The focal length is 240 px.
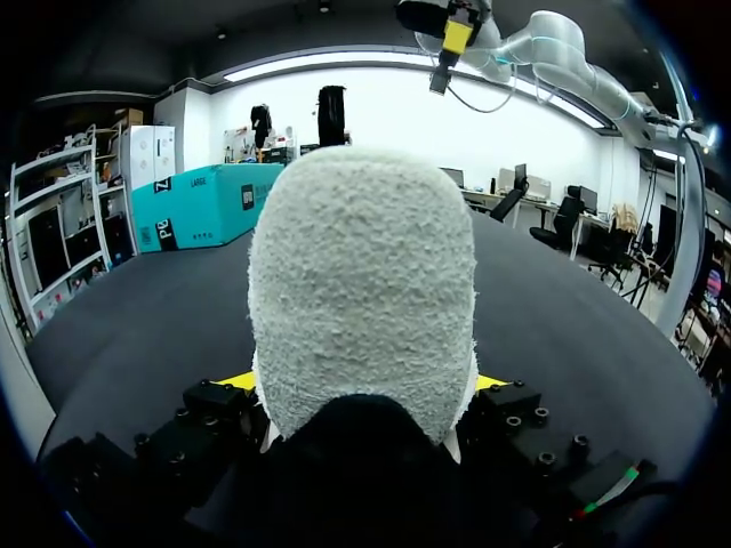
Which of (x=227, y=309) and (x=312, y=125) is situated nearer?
(x=227, y=309)

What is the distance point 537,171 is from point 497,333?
13.483 feet

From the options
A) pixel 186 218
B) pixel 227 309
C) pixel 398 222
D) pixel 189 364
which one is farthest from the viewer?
pixel 186 218

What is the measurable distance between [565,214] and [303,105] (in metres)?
3.679

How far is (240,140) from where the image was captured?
9.110ft

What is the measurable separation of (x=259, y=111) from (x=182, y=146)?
1342mm

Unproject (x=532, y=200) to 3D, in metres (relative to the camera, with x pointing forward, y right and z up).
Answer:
(2.694, 2.426, 1.141)

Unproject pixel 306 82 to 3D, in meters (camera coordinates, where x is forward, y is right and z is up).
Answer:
(2.461, -0.789, 2.753)

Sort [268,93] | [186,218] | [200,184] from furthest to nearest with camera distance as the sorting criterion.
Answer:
[268,93]
[186,218]
[200,184]

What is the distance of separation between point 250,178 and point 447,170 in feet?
9.350

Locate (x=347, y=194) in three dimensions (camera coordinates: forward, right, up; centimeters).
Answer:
(5.3, -0.4, 1.9)

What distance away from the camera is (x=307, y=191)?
0.053 m

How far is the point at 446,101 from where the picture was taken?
8.191ft

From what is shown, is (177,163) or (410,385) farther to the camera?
(177,163)

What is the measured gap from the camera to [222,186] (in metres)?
0.370

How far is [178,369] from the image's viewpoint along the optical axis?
0.131 meters

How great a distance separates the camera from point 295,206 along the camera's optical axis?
54mm

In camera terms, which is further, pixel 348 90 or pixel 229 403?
pixel 348 90

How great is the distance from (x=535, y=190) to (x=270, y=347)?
4.215 metres

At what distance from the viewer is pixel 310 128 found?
273.3cm

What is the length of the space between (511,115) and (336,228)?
4.111m

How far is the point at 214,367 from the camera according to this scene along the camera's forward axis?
140mm

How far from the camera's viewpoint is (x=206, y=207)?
36.3cm
